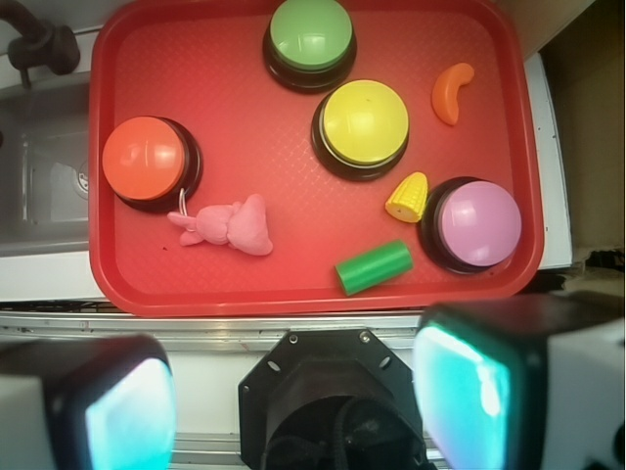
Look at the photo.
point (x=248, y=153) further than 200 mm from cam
yes
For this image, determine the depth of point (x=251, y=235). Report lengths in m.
0.276 m
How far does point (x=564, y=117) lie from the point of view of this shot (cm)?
30.8 cm
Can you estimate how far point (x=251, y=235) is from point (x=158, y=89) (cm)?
17.4 cm
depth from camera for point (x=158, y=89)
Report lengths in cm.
30.5 cm
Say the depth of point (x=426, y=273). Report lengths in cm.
29.6 cm
